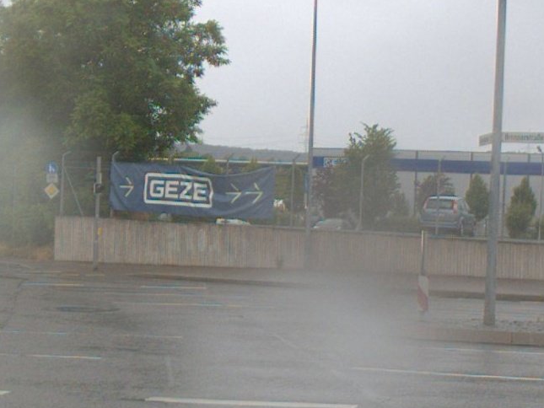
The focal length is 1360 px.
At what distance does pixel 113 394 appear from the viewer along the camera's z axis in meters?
12.0

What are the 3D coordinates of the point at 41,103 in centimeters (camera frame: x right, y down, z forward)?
(-926, -388, 5443)

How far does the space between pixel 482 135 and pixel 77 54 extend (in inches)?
1211

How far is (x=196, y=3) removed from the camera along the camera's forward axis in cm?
5087

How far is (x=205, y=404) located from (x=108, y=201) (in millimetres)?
37660

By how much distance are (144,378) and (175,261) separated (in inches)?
1181

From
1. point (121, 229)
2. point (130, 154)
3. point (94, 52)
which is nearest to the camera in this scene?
point (121, 229)

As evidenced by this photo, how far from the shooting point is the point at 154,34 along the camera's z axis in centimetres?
4961

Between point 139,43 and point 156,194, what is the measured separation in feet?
20.3

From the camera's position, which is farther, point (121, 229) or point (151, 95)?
point (151, 95)

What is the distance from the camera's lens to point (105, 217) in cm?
4506

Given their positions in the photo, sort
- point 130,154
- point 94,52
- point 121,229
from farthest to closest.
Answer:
1. point 94,52
2. point 130,154
3. point 121,229

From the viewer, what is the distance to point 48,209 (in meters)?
49.5

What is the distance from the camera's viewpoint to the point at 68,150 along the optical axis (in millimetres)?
52944

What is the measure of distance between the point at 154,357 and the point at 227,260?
86.5 ft

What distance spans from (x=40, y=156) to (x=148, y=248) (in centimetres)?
896

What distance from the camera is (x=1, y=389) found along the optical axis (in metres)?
12.1

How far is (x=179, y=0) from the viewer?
53728 millimetres

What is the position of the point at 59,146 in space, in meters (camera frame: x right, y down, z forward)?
(-8.15, -2.12, 51.92)

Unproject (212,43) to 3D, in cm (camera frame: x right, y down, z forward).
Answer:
(-229, -579, 5142)

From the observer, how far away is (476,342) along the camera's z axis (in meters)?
18.3

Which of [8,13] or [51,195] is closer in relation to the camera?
[51,195]
